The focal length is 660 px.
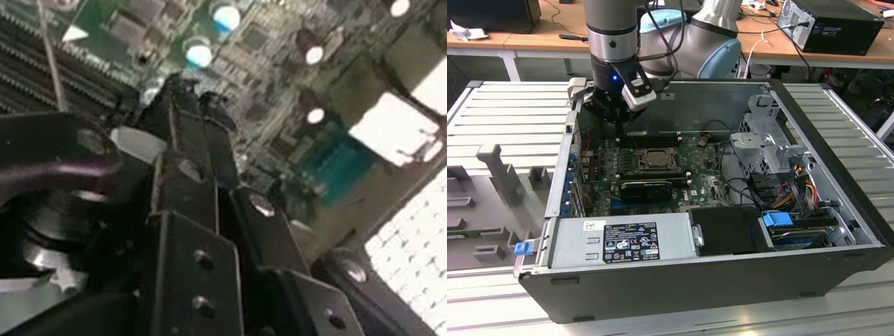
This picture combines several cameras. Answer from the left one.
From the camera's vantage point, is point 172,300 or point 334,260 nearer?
point 172,300

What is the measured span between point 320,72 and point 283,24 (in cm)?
2.2

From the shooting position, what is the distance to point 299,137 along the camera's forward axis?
23.6 cm

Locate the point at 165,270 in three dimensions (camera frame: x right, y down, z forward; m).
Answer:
(-0.008, 0.013, 0.085)

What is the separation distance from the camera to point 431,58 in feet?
0.652

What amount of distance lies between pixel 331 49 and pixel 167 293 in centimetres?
14.9

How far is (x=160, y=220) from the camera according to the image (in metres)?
0.098

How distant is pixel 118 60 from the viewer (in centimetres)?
21.3

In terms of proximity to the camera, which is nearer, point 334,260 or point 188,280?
point 188,280

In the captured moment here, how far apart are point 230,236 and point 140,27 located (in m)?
0.103

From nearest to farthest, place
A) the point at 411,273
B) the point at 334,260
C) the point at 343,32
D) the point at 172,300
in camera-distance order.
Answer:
the point at 172,300
the point at 334,260
the point at 411,273
the point at 343,32

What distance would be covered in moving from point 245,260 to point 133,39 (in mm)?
113

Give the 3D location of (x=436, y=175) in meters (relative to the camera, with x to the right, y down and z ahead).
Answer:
(0.063, 0.002, 0.206)

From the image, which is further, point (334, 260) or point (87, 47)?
point (87, 47)

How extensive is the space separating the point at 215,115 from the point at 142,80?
2.80 inches

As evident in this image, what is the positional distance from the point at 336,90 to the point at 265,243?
12.0 centimetres

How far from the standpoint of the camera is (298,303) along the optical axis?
9.5 cm

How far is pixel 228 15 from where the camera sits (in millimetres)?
200

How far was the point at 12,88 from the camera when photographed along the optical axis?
21.4cm

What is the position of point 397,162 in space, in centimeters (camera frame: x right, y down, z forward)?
(5.3, -0.2, 20.9)

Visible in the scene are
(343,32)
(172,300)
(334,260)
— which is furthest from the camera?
(343,32)

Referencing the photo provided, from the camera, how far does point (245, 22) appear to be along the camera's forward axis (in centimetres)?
21.0

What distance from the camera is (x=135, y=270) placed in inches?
3.86
